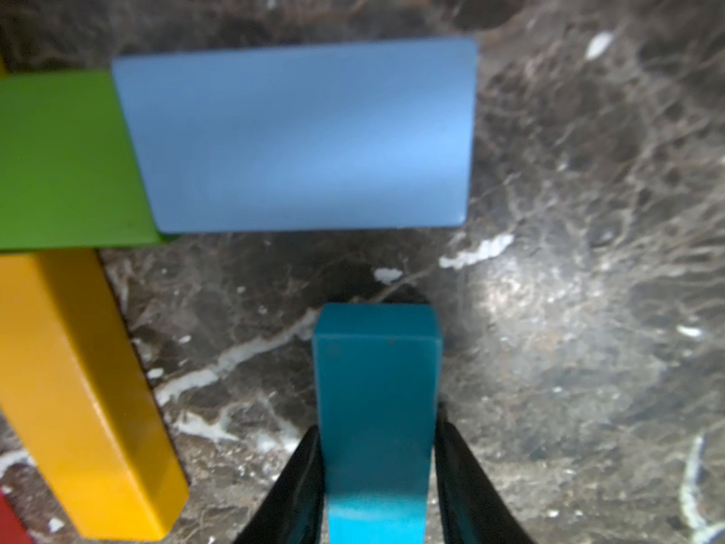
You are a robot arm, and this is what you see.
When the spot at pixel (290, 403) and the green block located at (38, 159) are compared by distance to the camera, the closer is the green block located at (38, 159).
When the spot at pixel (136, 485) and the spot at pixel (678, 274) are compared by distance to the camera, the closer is the spot at pixel (678, 274).
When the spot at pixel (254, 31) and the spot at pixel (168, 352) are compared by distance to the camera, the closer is the spot at pixel (254, 31).
